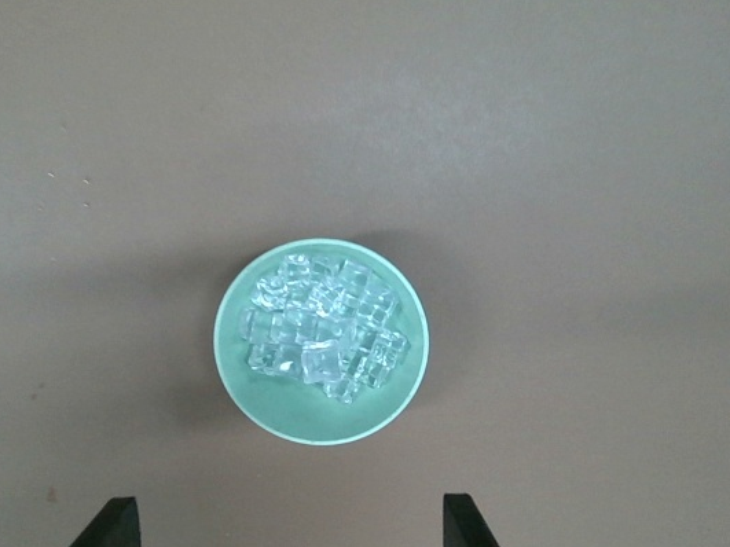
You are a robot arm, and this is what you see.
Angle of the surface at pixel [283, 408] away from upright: 51 deg
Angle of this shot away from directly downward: 9 deg
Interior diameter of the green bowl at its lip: 12.7 cm
